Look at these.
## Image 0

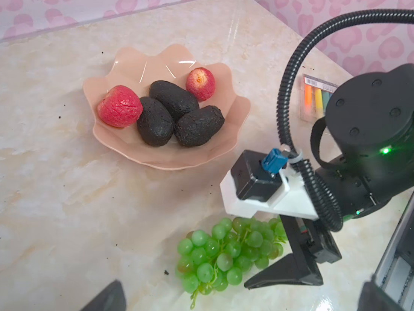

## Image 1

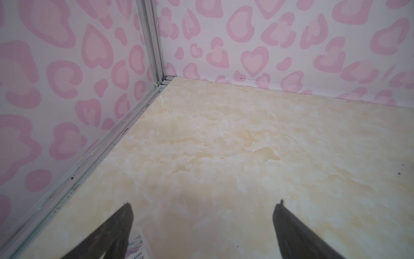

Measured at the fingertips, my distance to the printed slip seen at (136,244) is 11cm.
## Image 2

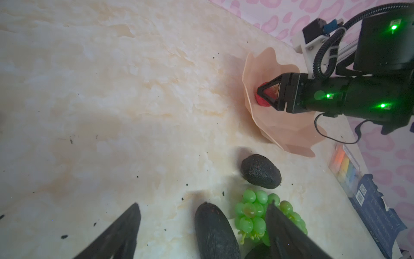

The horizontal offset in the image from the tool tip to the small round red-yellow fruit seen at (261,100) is 15cm to the right.
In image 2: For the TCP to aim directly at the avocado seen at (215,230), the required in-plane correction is 2cm to the right and 10cm down.
